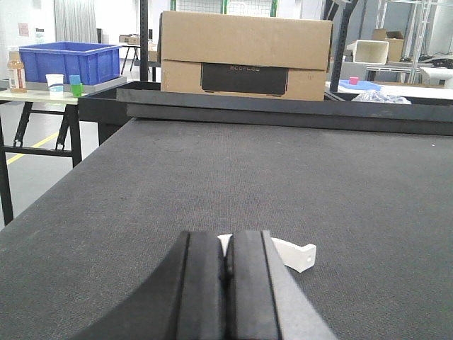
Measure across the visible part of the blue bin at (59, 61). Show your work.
Actual size ≈ 42.6 cm
Edge pixels: (22, 60), (119, 65)
Size in the image = √((119 - 22)² + (65 - 60)²) = 97 px
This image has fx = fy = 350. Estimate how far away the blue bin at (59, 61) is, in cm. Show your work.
Depth = focal length · actual size / size in the image = 350 · 42.6 / 97 = 153.7 cm
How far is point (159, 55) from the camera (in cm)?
96.0
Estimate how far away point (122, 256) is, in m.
0.385
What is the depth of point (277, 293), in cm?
8.1
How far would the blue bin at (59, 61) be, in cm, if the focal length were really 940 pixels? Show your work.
Depth = focal length · actual size / size in the image = 940 · 42.6 / 97 = 412.8 cm
